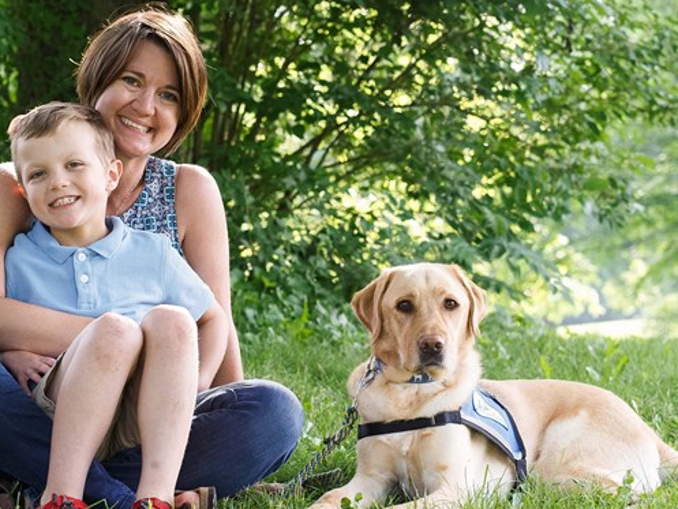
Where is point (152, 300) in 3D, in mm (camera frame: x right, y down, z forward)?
(-627, 156, 3388)

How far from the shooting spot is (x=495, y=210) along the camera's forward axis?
782 cm

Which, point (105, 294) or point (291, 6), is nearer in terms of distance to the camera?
point (105, 294)

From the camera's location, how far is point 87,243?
3414 mm

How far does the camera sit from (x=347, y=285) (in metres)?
7.50

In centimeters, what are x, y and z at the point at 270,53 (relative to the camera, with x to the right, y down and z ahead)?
(-52, -152, 769)

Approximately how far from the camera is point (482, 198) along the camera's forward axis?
7.79m

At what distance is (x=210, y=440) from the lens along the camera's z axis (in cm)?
339

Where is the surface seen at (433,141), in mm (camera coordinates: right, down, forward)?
(713, -857, 7666)

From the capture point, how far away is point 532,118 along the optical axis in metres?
7.76

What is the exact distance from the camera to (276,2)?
7.32m

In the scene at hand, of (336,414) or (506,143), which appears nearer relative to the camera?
(336,414)

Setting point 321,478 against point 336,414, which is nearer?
point 321,478

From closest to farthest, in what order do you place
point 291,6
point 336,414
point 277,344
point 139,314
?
point 139,314 < point 336,414 < point 277,344 < point 291,6

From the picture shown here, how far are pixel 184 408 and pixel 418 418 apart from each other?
3.04 ft

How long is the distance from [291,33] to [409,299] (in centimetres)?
451

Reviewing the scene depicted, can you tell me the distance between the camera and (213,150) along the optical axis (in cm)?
747

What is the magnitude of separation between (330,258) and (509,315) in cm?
178

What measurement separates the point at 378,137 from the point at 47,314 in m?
4.60

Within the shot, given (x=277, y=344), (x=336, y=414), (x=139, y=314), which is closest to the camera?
(x=139, y=314)

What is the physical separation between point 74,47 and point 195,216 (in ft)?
12.0

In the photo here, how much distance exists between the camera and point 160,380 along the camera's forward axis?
119 inches

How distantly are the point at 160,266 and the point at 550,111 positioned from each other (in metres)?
5.14
